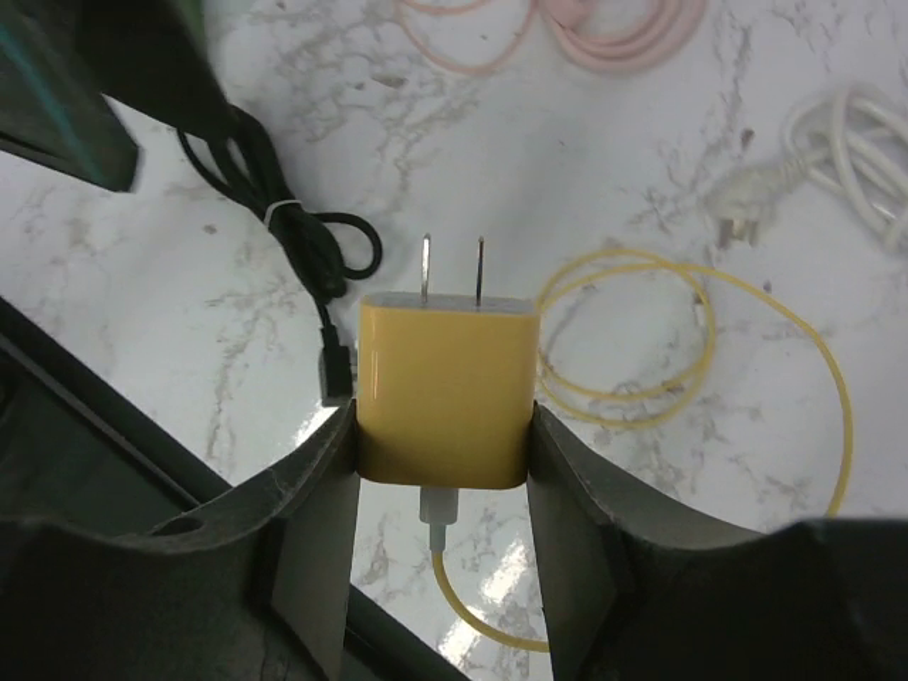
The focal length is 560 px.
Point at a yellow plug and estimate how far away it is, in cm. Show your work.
Location: (446, 361)
Edge pixels: (360, 358), (535, 366)
Size in the image = √((535 − 360)² + (366 − 358)²) = 175 px
Actual size ≈ 4.0 cm
Distance from the camera = focal length × actual size ÷ size in the image = 560 × 4.0 ÷ 175 = 12.8 cm
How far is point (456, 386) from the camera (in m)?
0.125
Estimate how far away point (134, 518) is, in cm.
39.6
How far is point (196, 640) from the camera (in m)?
0.056
